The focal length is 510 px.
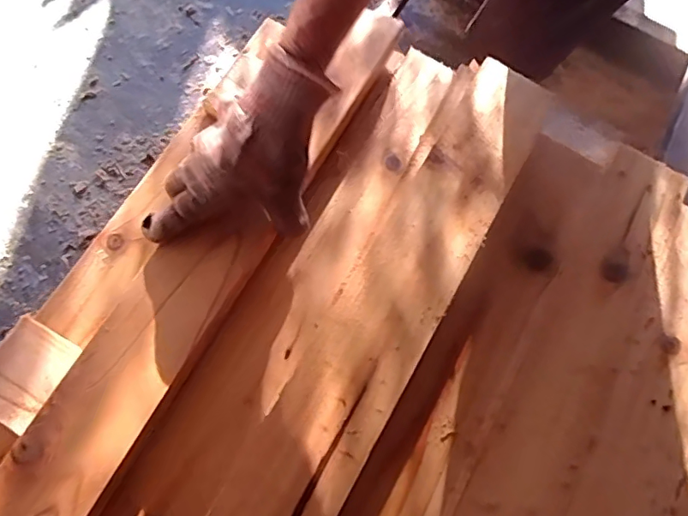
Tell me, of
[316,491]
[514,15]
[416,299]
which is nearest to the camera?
[316,491]

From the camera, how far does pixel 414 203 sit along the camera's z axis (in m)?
0.407

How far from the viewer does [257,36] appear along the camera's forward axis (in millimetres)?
527

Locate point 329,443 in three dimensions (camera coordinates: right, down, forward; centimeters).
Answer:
(-1.0, 12.4, 34.0)

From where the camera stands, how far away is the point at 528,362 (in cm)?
41.9

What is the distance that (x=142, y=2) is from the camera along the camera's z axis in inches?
30.82

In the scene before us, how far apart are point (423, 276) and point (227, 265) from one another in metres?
0.148

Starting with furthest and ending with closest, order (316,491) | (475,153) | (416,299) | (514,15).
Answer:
1. (514,15)
2. (475,153)
3. (416,299)
4. (316,491)

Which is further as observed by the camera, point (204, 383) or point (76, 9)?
point (76, 9)

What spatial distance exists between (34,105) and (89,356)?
20.08 inches

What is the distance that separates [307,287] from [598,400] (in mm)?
246

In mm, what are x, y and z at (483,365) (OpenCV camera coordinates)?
(111, 86, 413)

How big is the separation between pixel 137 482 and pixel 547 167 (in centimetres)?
42.7

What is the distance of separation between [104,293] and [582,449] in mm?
403

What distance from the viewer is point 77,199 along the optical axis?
0.657 m

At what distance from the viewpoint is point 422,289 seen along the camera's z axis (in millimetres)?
384

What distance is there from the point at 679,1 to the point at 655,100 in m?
0.374

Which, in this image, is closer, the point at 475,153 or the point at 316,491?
the point at 316,491

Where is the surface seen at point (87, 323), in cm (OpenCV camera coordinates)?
(-21.5, 5.5, 41.8)

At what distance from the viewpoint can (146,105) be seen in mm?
718

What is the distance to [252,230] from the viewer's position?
0.393 m

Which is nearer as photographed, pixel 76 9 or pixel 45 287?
pixel 45 287

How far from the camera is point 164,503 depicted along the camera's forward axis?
349 mm
